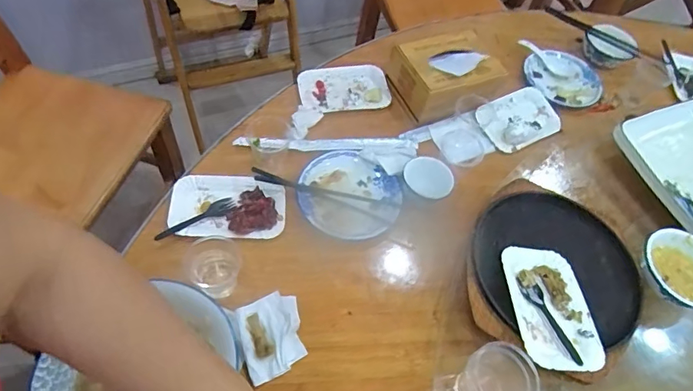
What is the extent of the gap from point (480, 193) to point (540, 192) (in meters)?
0.097

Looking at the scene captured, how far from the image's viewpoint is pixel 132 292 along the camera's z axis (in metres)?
0.342

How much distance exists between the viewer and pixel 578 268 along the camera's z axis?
0.597 metres

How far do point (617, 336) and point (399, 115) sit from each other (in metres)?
0.445

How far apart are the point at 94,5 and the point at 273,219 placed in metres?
1.169

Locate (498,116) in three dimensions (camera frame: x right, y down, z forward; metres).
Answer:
(0.260, -0.135, 0.782)

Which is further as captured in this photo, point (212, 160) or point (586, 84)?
point (586, 84)

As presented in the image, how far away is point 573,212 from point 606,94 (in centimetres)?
34.3

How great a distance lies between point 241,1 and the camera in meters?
1.163

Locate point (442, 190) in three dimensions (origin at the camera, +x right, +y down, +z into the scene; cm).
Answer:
(14.0, -0.7, 66.1)

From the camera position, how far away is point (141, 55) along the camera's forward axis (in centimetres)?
153.0

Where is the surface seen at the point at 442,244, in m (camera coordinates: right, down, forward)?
(0.138, 0.071, 0.659)

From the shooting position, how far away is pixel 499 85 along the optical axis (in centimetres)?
75.7

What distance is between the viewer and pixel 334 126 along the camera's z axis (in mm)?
759

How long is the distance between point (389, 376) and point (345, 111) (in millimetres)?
422

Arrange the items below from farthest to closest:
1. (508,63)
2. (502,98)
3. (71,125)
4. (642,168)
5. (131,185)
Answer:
(131,185)
(71,125)
(508,63)
(502,98)
(642,168)

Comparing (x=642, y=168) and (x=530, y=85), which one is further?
(x=530, y=85)

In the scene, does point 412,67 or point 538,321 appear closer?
point 538,321

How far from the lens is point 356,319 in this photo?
1.932 ft

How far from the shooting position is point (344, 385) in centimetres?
54.4

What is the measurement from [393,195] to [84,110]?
79.0 cm

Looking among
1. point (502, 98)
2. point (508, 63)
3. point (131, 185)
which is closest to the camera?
point (502, 98)

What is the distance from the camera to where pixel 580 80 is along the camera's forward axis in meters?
0.852
